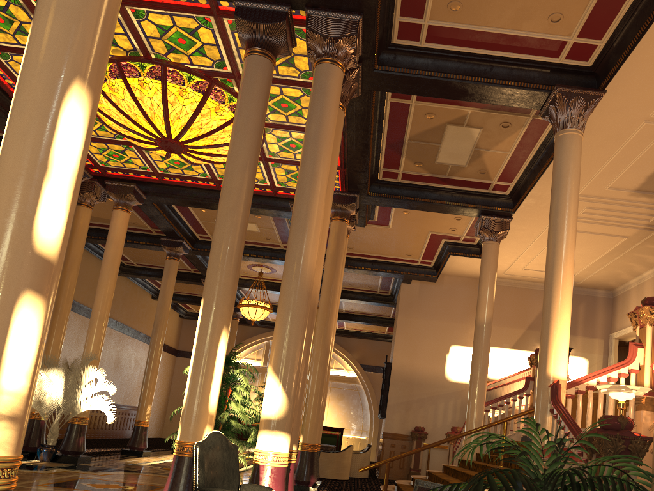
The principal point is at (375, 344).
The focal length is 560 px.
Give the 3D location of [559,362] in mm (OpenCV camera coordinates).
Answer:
(2294, 222, 6750)

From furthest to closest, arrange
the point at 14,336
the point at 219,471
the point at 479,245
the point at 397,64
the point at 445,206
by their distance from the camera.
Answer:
the point at 479,245, the point at 445,206, the point at 397,64, the point at 219,471, the point at 14,336

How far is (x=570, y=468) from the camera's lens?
7.53 ft

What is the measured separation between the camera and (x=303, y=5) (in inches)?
249

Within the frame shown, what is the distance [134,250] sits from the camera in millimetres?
17870

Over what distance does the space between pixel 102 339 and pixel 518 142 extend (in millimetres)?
8925

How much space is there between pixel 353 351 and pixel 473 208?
57.0ft

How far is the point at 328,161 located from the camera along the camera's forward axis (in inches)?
248

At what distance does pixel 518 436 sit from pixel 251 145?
24.8 ft

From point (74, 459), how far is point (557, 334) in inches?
369

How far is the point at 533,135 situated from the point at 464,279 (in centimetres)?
836

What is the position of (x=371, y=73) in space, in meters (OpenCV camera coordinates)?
(-0.04, -3.60, 7.38)

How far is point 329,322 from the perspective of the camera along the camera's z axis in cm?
1080

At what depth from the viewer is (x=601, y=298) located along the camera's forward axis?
1698cm

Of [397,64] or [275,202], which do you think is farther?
[275,202]

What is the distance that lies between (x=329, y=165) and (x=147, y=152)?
635 centimetres

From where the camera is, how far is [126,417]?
22.6 metres

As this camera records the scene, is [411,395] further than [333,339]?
Yes

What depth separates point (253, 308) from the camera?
1766 centimetres

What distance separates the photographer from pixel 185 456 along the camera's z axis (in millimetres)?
5636

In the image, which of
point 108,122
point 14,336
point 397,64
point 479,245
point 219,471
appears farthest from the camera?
point 479,245

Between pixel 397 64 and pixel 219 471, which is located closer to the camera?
pixel 219 471

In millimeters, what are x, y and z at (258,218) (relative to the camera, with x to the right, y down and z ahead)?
(-2862, -3145, 13920)
